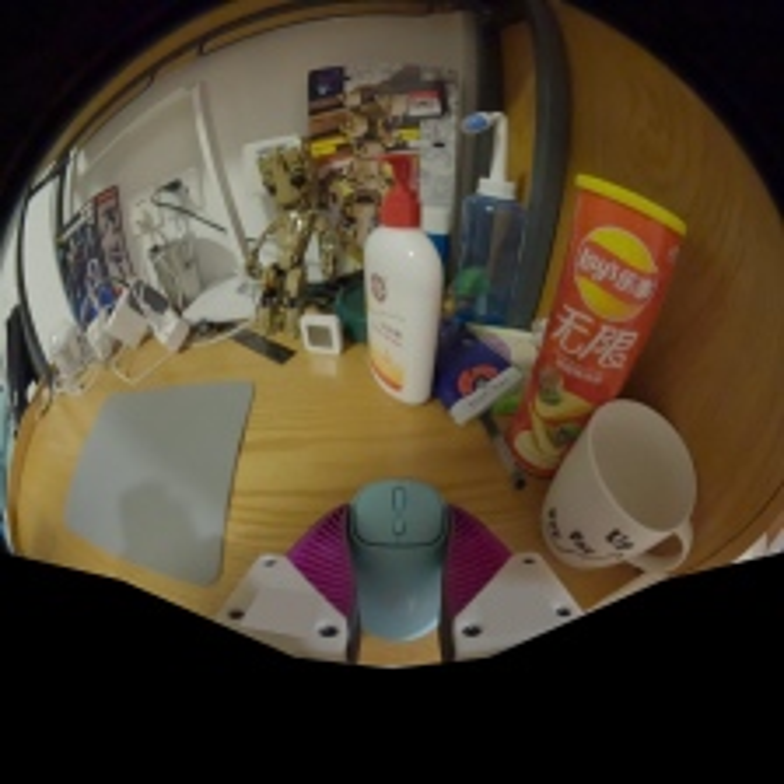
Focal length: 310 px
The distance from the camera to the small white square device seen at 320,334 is 31.9 cm.
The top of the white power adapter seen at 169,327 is 9.3 cm above the table.
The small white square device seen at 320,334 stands 4.2 cm high.
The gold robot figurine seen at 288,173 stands 21.6 cm high.
